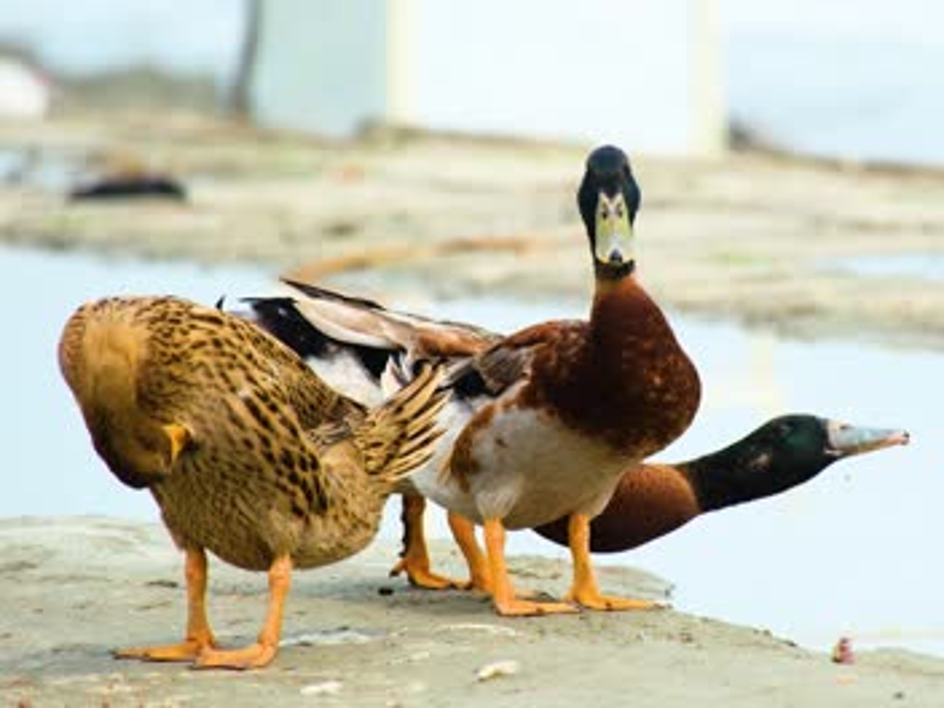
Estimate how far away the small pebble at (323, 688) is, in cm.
1342.2
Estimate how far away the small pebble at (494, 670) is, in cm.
1372.3
